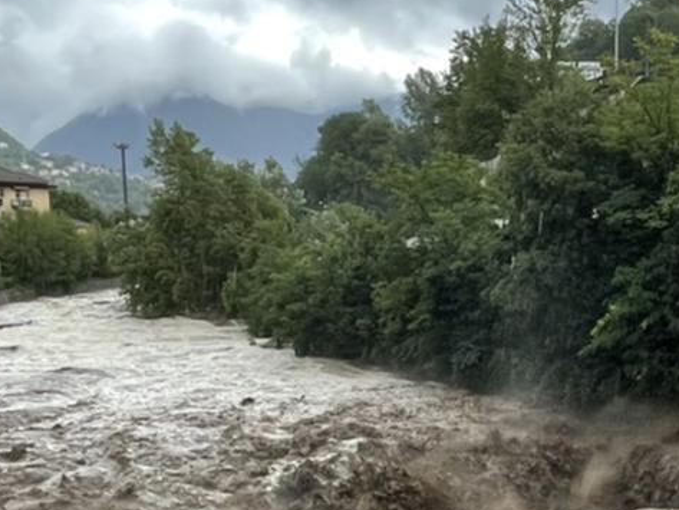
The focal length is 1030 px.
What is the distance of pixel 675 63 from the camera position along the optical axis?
23722 mm

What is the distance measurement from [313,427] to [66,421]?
585 centimetres

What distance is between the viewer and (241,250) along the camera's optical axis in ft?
193

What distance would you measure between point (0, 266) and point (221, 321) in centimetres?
2305

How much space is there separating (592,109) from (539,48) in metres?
20.2

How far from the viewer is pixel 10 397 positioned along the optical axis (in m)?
29.5

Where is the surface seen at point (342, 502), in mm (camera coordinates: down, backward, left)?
(4636, -19260, -83)

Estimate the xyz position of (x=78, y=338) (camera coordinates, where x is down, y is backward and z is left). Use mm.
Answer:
(3803, -47795, 11060)

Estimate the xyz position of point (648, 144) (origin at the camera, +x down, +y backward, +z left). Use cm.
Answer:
(-267, -2404, -736)

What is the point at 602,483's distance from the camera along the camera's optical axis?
69.4 ft

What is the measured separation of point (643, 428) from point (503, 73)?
26.3 m

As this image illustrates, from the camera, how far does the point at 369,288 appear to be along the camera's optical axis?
3814 centimetres

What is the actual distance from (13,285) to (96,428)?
53.2 meters

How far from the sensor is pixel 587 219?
25460 millimetres

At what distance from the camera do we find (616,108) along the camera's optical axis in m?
25.2

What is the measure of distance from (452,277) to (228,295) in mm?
25782

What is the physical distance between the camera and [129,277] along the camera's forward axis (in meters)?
62.4

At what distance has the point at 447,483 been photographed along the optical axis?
20.9m
